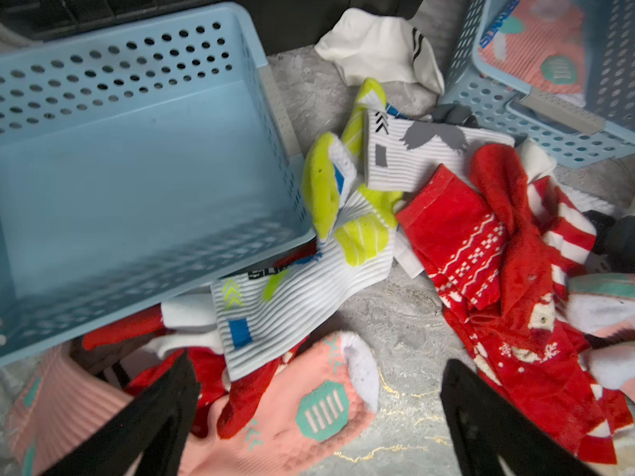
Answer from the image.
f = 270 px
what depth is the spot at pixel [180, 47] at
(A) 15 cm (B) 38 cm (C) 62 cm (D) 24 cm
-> (D) 24 cm
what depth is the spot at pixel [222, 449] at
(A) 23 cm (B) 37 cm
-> (A) 23 cm
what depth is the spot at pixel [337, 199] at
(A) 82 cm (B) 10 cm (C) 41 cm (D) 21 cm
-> (D) 21 cm
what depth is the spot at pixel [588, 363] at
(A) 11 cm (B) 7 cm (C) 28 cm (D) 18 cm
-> (C) 28 cm
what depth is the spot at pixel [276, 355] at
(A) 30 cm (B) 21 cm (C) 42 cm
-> (B) 21 cm
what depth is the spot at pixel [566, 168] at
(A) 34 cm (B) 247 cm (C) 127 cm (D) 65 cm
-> (A) 34 cm
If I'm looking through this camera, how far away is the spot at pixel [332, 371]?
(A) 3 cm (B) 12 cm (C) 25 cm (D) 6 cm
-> (C) 25 cm
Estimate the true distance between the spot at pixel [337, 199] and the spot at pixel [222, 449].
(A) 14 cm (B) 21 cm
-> (B) 21 cm
